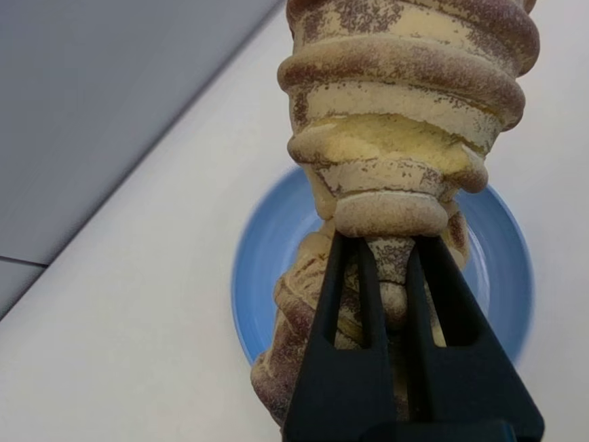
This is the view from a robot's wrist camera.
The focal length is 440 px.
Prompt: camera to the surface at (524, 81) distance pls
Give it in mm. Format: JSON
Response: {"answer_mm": 324}

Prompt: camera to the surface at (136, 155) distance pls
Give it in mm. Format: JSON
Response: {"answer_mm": 362}

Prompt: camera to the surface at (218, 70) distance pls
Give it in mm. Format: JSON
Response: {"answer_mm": 371}

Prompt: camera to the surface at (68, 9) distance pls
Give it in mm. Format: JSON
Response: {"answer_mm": 248}

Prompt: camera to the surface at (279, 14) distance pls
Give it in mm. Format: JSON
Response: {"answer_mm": 377}

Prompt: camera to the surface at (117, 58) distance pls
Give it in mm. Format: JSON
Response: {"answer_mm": 291}

